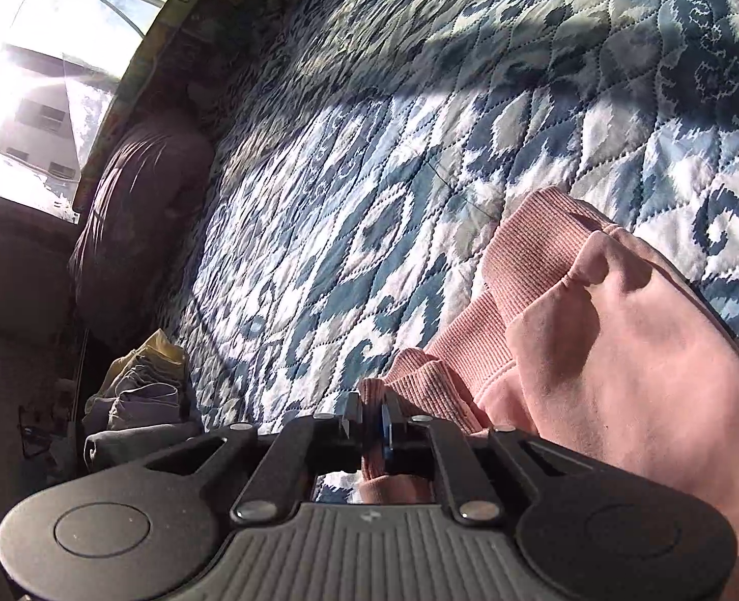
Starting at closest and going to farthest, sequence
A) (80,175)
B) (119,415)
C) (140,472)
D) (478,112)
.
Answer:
(140,472), (478,112), (119,415), (80,175)

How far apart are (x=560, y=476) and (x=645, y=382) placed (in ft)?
0.318

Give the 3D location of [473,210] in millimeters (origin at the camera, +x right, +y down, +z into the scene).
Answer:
(66, -58, 232)

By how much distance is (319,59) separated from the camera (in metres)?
0.577

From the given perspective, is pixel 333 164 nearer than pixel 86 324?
Yes

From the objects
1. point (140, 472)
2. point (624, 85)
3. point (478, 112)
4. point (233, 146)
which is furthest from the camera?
point (233, 146)

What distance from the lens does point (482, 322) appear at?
0.650 feet

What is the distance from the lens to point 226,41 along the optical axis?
109.3 centimetres

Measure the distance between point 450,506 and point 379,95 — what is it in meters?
0.402

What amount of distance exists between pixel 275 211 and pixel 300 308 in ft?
0.625

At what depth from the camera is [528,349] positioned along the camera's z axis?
0.517 feet

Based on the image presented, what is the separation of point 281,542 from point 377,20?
608 mm

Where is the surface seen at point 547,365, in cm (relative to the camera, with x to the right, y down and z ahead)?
(7.7, 2.8, 15.0)

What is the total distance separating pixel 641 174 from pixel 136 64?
1.515 meters

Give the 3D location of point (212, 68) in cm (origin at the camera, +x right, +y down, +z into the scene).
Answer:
(-58.8, -87.9, 114.6)

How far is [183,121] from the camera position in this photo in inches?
43.38

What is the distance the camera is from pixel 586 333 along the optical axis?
147 mm

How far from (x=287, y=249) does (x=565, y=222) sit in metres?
0.319

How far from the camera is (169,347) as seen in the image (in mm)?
621

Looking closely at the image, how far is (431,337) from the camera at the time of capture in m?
0.230

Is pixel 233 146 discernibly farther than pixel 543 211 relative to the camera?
Yes

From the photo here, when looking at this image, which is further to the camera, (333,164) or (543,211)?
(333,164)

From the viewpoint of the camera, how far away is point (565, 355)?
0.148 metres
